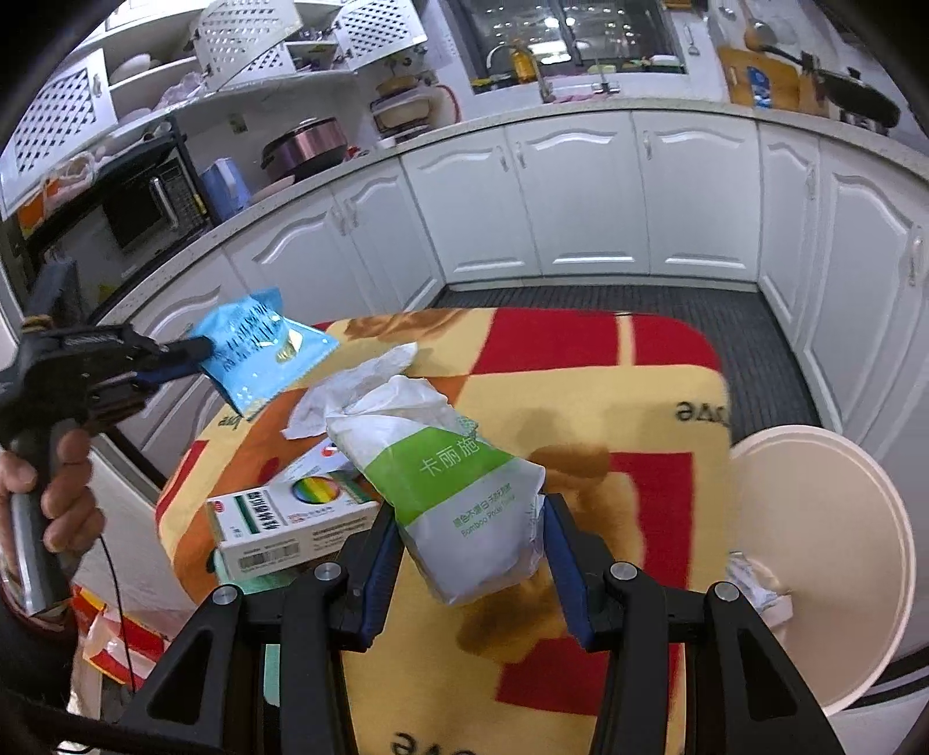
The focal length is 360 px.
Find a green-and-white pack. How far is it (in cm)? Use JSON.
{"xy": [465, 502], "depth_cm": 10.4}
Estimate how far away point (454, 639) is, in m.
0.161
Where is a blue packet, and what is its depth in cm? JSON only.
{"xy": [262, 349], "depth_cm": 19.0}
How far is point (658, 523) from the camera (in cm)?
17.2
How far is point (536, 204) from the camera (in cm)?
117.4
